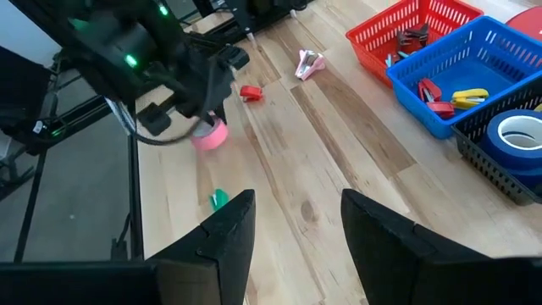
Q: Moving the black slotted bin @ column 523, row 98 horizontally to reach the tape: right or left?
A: left
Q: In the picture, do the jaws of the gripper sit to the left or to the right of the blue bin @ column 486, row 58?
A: left
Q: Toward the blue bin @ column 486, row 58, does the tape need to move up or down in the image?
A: up
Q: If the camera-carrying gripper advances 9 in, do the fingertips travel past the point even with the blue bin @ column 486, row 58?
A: nope
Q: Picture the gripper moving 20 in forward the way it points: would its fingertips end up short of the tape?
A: nope
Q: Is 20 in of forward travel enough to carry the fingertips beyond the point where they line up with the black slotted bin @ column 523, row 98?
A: yep
